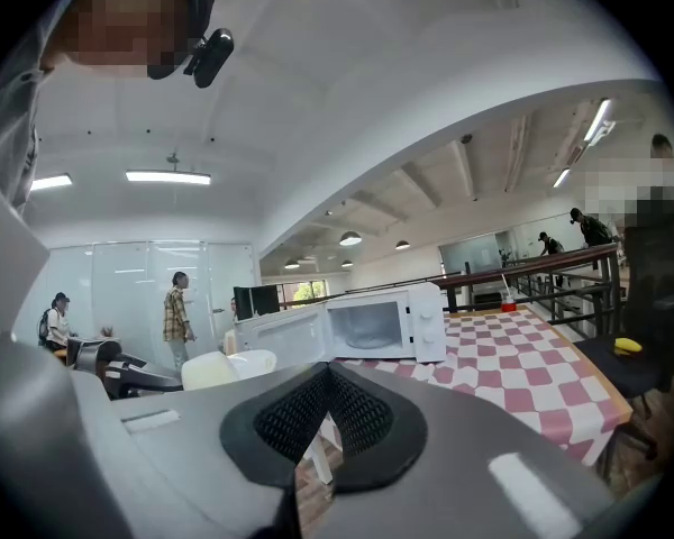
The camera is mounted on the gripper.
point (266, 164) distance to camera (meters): 2.9
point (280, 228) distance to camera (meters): 3.0
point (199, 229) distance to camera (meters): 2.8
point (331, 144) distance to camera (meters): 2.0
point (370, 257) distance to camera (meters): 6.3
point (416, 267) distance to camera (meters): 5.6
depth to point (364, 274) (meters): 6.3
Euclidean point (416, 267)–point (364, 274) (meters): 1.9
